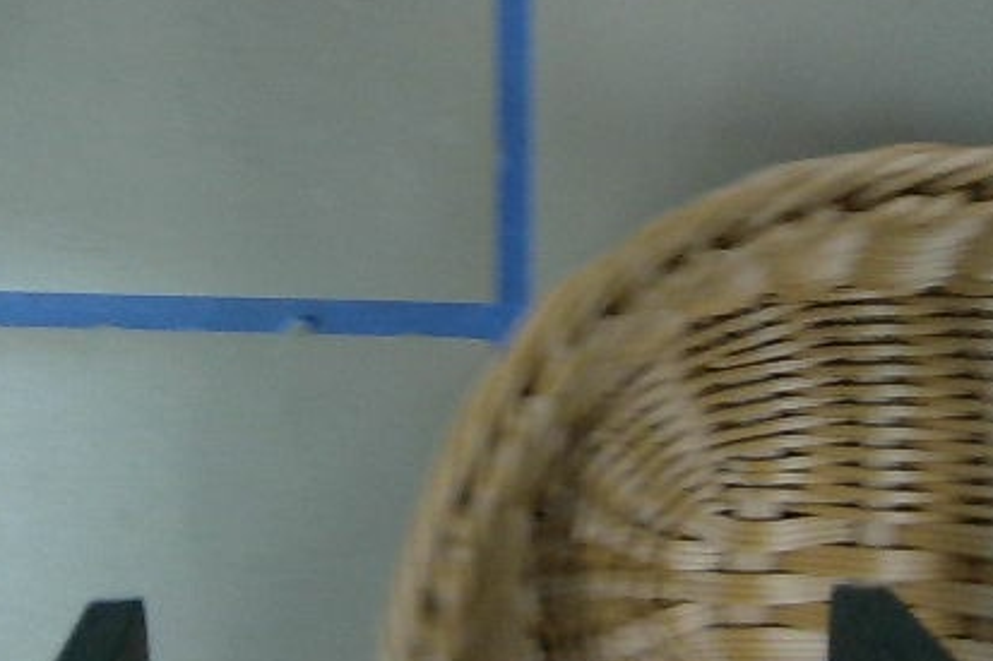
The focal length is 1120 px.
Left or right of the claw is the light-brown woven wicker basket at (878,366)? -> right
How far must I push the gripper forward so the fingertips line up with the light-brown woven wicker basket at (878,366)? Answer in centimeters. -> 13.6
